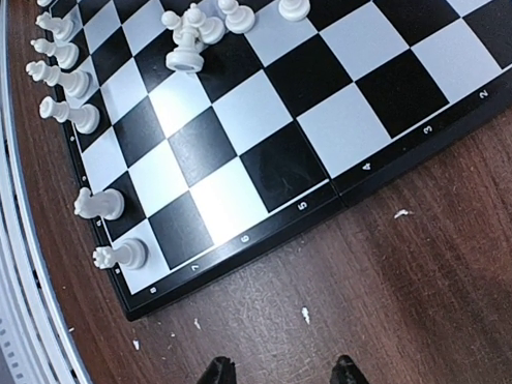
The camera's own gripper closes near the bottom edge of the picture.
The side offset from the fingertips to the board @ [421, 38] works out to 7 cm to the right.
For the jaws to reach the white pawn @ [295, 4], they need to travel 1 cm to the right, 10 cm up and 12 cm forward.
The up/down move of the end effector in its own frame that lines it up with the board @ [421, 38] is 9 cm up.
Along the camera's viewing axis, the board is 14 cm out.
